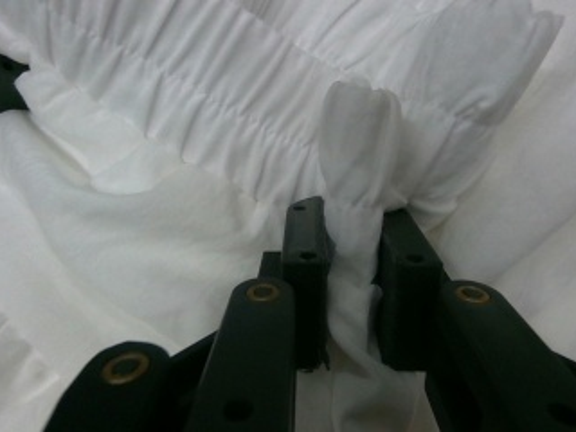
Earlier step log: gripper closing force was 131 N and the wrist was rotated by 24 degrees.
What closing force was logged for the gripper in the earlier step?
The logged gripper closing force was 131 N.
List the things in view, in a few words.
Gathered white fabric, dark gripper fingers
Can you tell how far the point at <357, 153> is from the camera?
Somewhere near 87 millimeters.
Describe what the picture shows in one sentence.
A dark two-fingered gripper holds a pinched bit of white fabric, with more gathered and wrinkled white fabric spread around it.
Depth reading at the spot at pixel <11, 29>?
128 millimeters.
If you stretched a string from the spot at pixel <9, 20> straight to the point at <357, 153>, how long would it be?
I'd say 120 millimeters.
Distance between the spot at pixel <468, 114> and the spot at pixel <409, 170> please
Roughly 19 millimeters.
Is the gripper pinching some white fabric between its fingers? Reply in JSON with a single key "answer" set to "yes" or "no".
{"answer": "yes"}
